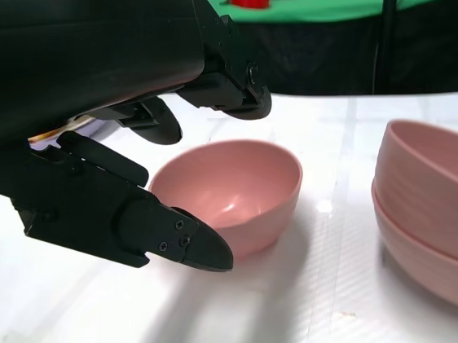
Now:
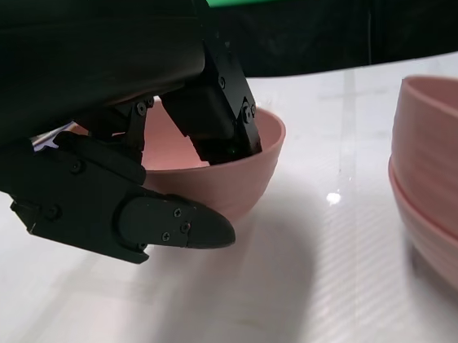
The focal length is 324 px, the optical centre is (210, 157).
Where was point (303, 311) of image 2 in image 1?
[297, 284]
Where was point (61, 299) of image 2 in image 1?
[102, 261]
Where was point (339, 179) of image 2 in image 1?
[334, 190]
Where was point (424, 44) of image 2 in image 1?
[424, 79]
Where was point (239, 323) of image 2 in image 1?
[247, 288]
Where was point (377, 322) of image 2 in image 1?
[351, 295]
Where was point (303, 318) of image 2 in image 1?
[297, 289]
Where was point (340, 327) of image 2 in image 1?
[323, 297]
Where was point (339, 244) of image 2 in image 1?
[329, 240]
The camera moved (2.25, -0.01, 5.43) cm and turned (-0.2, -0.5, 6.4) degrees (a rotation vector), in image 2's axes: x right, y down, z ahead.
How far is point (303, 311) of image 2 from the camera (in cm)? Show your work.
Match in image 1: (297, 284)
Lens distortion: small
With the camera's turn undone = (297, 284) rotated by (0.2, 0.5, -6.4) degrees = (314, 272)
Disparity in y = 272 − 311 = -39 px
Pixels from centre = 272 − 157 = 115 px
Depth = (focal length × move down − pixels from centre × move ahead) ÷ disparity = (324 × (-0.01) − 115 × 5.43) ÷ (-39) = (-3.24 − 624.45) ÷ (-39) = -627.69 ÷ (-39) = 16.1 cm
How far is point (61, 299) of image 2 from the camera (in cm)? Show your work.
Match in image 1: (102, 261)
Lens distortion: small
With the camera's turn undone = (102, 261) rotated by (0.2, 0.5, -6.4) degrees = (117, 271)
Disparity in x = 117 − 61 = 56 px
Pixels from centre = 117 − 210 = -93 px
Depth = (focal length × move right − pixels from centre × move ahead) ÷ disparity = (324 × 2.25 − (-93) × 5.43) ÷ 56 = (729 − (-504.99)) ÷ 56 = 1233.99 ÷ 56 = 22.0 cm
